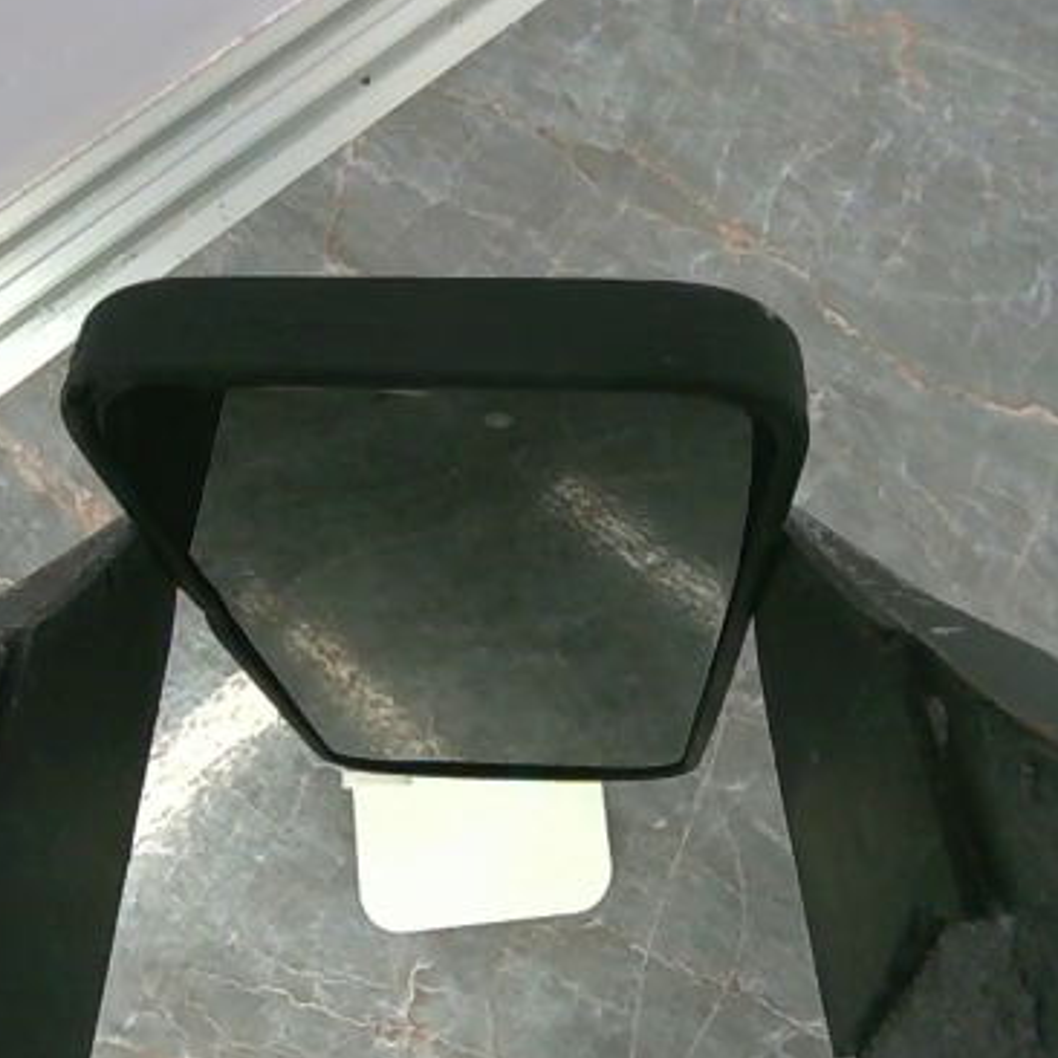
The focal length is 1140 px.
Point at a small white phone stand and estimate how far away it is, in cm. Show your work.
Pixel: (478, 854)
Edges: (357, 852), (608, 852)
Size in pixels = 608 − 357 = 251 px
Actual size ≈ 6.6 cm
Distance = focal length × actual size ÷ size in pixels = 1140 × 6.6 ÷ 251 = 30.0 cm
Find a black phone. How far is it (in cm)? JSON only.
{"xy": [463, 542], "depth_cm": 13.2}
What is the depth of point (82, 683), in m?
0.110
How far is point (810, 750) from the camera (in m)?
0.121
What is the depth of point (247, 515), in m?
0.127
